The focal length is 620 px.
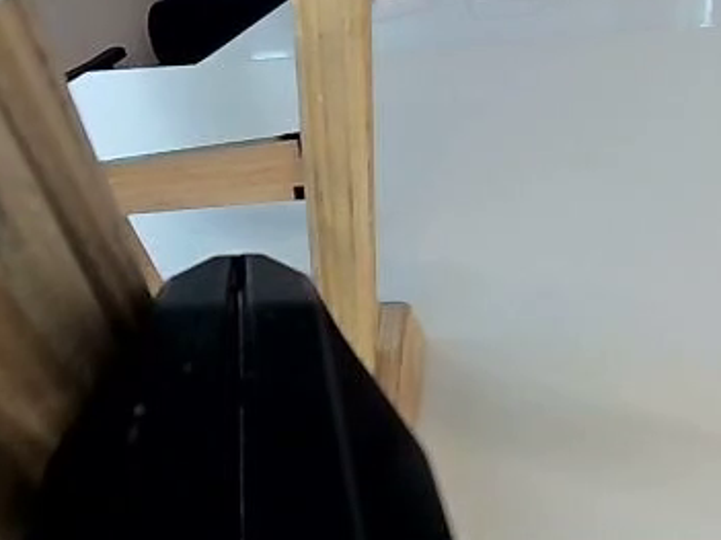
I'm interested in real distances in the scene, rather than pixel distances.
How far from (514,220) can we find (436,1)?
1.487ft

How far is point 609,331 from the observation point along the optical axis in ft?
0.985

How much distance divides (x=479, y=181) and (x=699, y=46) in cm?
20.2

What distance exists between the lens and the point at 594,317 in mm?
309

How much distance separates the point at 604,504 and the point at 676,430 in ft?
0.139

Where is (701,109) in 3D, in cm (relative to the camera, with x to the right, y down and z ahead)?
(20.6, -10.0, 42.1)

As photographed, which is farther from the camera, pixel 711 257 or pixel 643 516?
pixel 711 257

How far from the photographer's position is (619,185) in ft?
1.250

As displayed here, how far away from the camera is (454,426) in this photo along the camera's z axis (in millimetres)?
275

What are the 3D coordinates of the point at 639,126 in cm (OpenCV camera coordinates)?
(17.2, -9.1, 42.3)

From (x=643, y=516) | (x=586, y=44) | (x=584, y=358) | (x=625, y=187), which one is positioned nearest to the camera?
(x=643, y=516)

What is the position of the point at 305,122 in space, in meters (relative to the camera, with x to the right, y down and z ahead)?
(-0.013, -0.036, 0.148)

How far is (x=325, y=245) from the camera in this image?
16.1 centimetres

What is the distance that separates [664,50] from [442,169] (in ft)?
0.644

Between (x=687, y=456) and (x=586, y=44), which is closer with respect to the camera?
(x=687, y=456)

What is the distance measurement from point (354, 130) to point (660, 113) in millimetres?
346

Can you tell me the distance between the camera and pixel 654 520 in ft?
0.760

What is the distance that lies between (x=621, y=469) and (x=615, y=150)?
0.737 feet

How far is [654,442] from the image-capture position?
255 millimetres

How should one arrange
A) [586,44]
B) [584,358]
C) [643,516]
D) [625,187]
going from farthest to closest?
[586,44] → [625,187] → [584,358] → [643,516]

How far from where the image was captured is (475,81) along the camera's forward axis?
537mm

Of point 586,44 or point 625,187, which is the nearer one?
point 625,187

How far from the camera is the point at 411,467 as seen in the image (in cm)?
6.8
